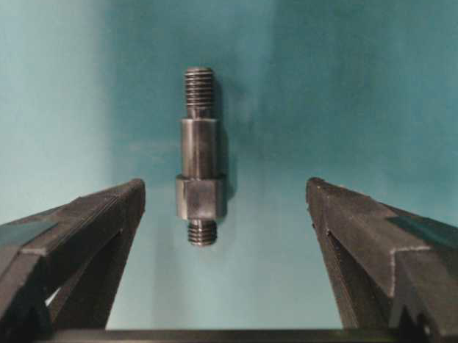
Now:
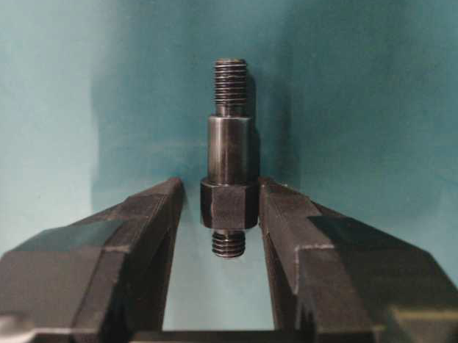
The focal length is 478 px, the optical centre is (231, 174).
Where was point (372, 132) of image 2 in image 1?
[330, 110]
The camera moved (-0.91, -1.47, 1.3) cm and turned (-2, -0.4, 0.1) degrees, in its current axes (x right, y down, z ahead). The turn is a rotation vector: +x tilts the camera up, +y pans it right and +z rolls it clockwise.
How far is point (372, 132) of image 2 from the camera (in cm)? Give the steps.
Same point in image 1: (330, 110)
Lens distortion: small
With the camera's turn undone = (330, 110) rotated by (2, 0.4, -0.1) degrees = (334, 93)
Shift in y = 93 - 132 = -39 px
Pixels from centre = 93 - 174 = -81 px
Depth = (focal length * move down - pixels from centre * move ahead) / shift = (478 * (-1.47) - (-81) * 1.3) / (-39) = (-702.66 - (-105.3)) / (-39) = -597.36 / (-39) = 15.3 cm
